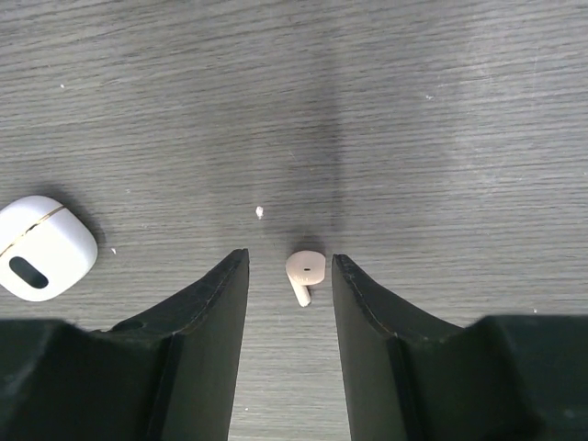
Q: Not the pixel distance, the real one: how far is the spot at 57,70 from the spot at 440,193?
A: 162 mm
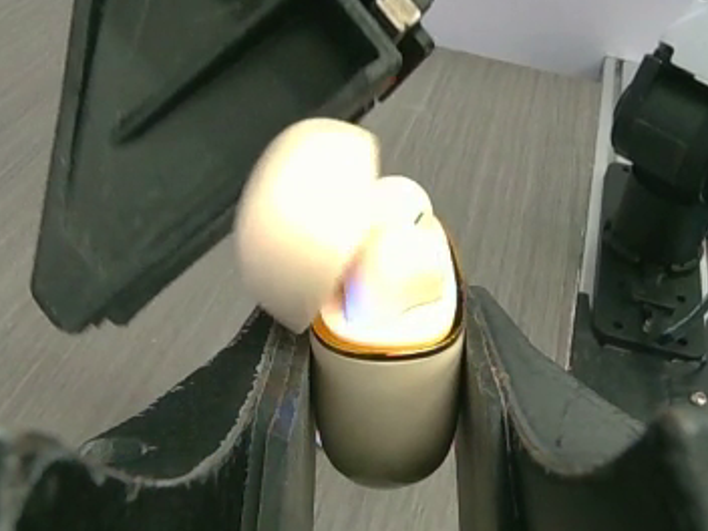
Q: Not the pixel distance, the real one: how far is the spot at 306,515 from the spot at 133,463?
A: 55 mm
